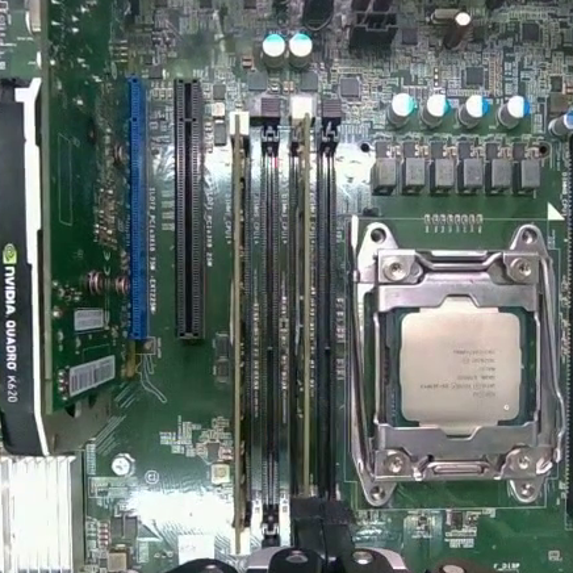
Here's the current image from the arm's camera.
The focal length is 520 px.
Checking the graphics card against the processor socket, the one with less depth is the graphics card.
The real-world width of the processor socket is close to 4 cm.
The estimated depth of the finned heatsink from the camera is 18 cm.
